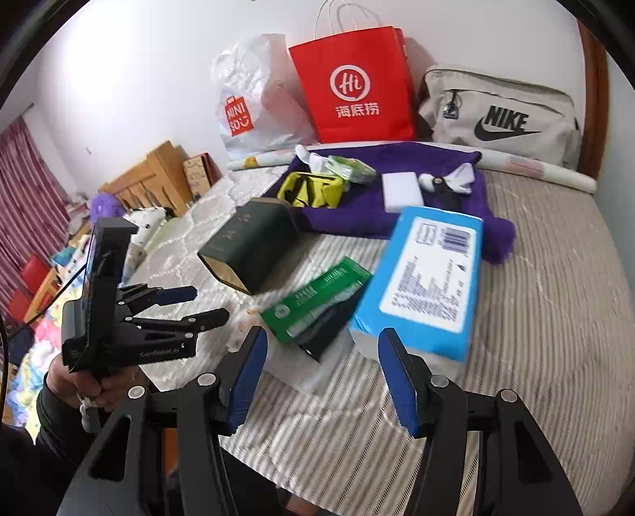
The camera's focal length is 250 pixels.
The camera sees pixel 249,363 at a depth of 0.08m.
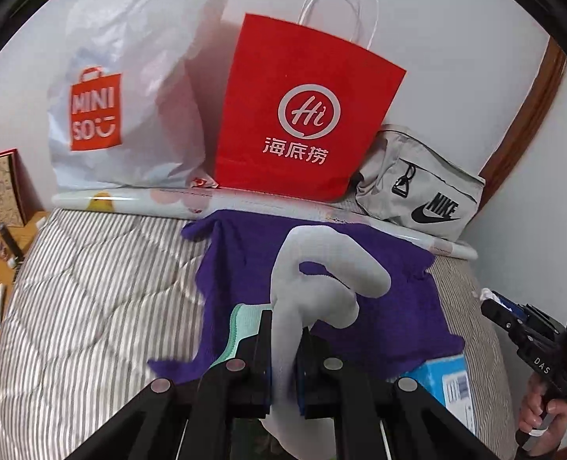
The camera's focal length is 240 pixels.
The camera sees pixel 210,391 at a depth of 0.06m.
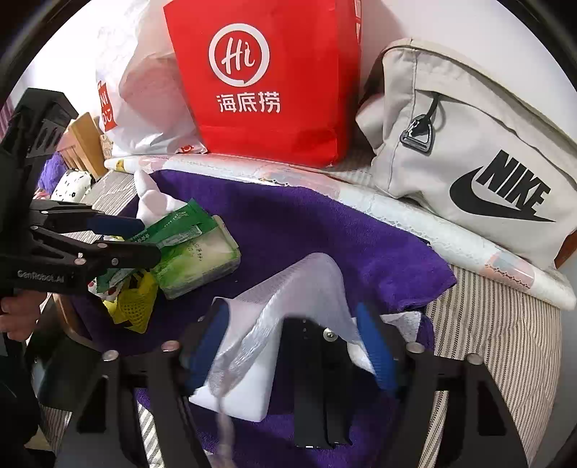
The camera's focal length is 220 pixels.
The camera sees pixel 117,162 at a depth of 0.32m.
